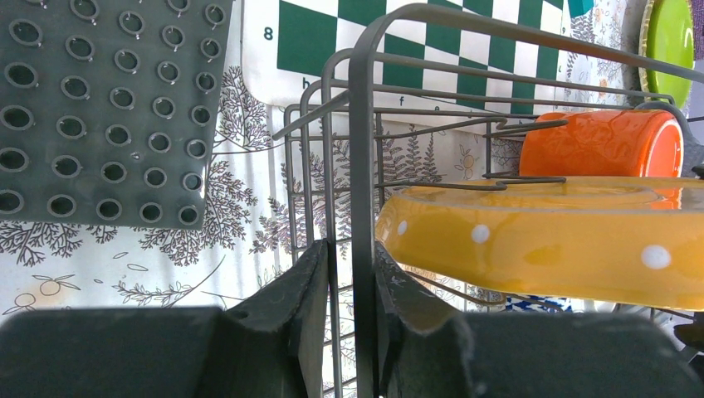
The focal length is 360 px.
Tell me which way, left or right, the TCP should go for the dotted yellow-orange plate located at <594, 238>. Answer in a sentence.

The lateral correction needed for the dotted yellow-orange plate located at <594, 238> is to the right.

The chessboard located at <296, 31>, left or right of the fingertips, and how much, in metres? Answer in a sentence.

The side-to-side move that centers the gripper on the chessboard located at <296, 31> is 0.030 m to the left.

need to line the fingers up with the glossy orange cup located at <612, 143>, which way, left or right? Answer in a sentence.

For alignment with the glossy orange cup located at <612, 143>, the direction of travel is right.

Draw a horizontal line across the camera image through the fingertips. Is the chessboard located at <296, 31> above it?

Yes.

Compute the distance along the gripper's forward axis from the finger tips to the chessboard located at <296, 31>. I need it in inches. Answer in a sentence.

The along-axis distance from the fingertips to the chessboard located at <296, 31> works out to 4.8 in.

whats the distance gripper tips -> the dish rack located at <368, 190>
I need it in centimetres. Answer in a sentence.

Measured at the fingertips, my distance to the dish rack located at <368, 190> is 5.2 cm.

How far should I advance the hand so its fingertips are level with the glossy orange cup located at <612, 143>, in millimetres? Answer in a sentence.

Along the gripper's pointing direction, the glossy orange cup located at <612, 143> lies ahead of the fingertips by 112 mm.

